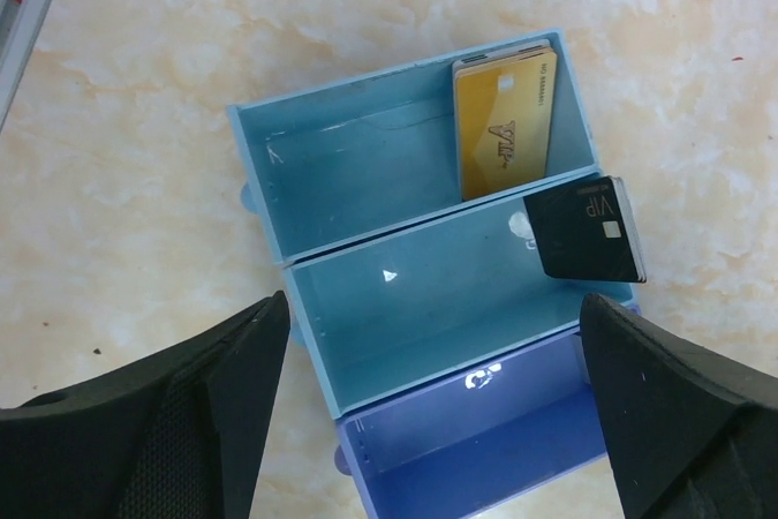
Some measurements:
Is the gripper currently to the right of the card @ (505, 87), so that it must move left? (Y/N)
N
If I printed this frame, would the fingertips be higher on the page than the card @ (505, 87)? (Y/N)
N
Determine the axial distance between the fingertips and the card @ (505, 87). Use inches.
6 in
